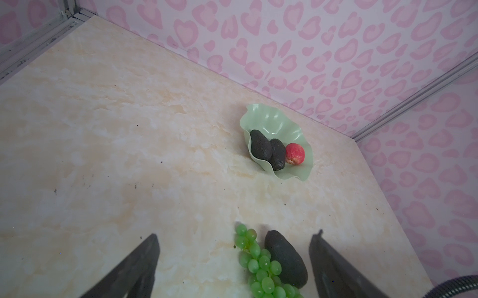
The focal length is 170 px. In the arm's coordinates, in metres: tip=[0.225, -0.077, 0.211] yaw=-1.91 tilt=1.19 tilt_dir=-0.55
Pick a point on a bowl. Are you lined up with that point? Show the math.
Bowl: pixel (264, 118)
Where the gripper would land if lowered straight down: (164, 274)
Gap right in the picture ≈ 0.193 m
Gap up in the picture ≈ 0.353 m
Picture right, in the arm's axes = (cos(yaw), sin(yaw)) = (cos(-1.91), sin(-1.91)) = (-0.333, -0.943)
Picture up, in the arm's axes = (-sin(yaw), cos(yaw)) = (0.943, -0.333)
Move = gap right × picture right + gap up × picture up = 0.193 × (-0.333, -0.943) + 0.353 × (0.943, -0.333) = (0.269, -0.300) m
Goal = tip + move = (0.225, -0.077) + (0.269, -0.300) = (0.494, -0.377) m
Length of the move = √(0.269² + (-0.300)²) = 0.403 m
Lined up (within 0.02 m)? 0.403 ≥ 0.02, so no
